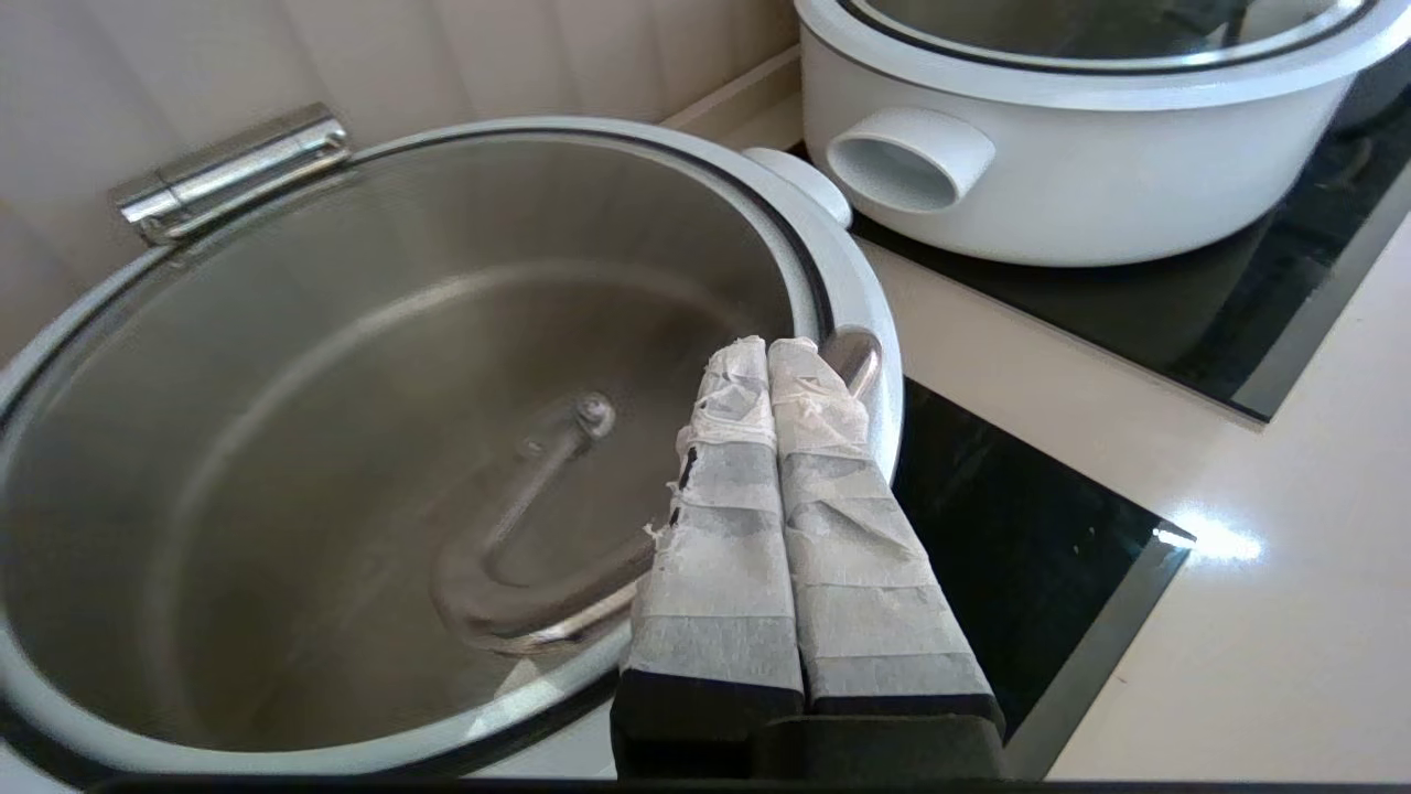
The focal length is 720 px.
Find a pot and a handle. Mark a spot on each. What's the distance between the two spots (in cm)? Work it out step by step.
Pot: pixel (1065, 133), depth ≈ 35.2 cm
Handle: pixel (879, 167), depth ≈ 40.0 cm
Gap across the image ≈ 8.1 cm
Depth gap = 40.0 − 35.2 = 4.8 cm
Total distance = √(gap across the image² + depth gap²) = √(8.1² + 4.8²) = 9.4 cm
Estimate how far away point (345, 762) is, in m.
0.157
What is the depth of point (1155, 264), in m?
0.424
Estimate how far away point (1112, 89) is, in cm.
32.7
